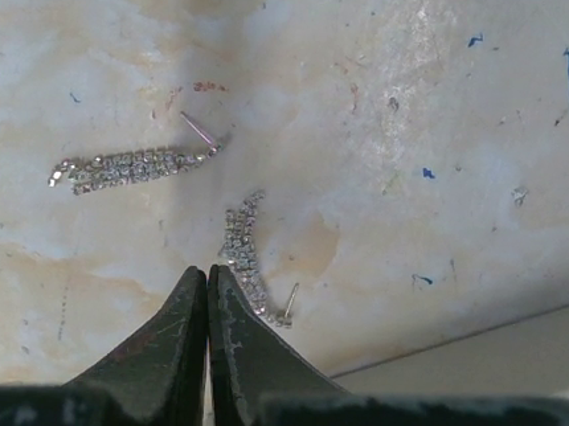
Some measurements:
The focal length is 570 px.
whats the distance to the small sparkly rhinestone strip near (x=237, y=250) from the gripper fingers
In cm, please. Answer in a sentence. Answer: I estimate 2.0 centimeters.
